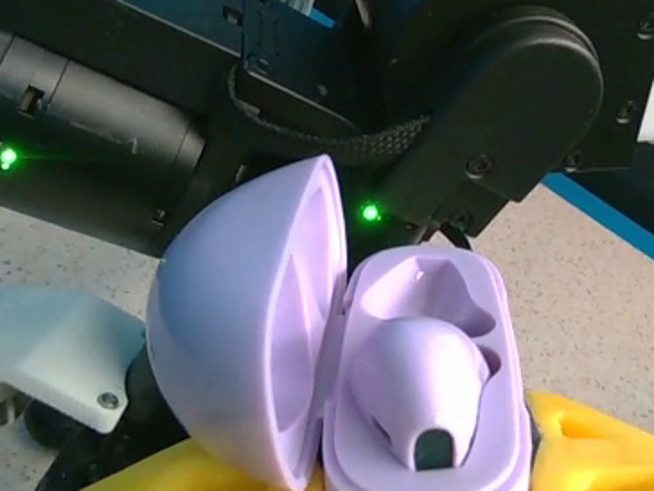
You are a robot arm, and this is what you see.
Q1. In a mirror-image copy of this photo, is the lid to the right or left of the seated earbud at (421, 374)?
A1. right

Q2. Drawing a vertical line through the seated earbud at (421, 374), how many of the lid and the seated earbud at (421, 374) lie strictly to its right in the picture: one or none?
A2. none

